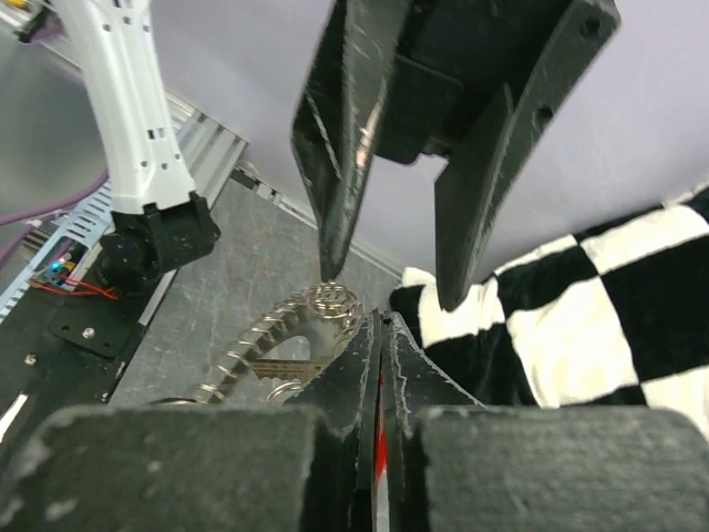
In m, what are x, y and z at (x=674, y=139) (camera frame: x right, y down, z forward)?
(0.454, -0.180, 0.645)

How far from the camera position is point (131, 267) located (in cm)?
46.5

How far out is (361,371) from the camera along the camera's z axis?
96 millimetres

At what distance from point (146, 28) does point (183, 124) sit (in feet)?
1.03

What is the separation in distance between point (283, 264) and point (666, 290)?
0.52 m

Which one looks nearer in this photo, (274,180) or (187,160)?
(187,160)

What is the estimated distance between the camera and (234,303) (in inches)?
24.64

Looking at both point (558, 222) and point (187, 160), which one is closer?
point (187, 160)

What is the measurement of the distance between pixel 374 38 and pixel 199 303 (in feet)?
1.64

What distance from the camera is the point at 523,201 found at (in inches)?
30.34

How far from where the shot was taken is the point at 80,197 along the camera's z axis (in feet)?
1.86

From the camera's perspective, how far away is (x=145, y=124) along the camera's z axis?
42.7 centimetres

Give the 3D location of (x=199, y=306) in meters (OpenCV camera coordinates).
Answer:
(-0.187, 0.049, 0.597)

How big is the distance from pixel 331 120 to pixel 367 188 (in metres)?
0.62

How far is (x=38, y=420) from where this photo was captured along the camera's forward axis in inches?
17.60

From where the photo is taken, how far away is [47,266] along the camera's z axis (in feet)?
1.68

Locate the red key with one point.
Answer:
(381, 456)

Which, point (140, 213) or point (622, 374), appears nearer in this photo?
point (140, 213)
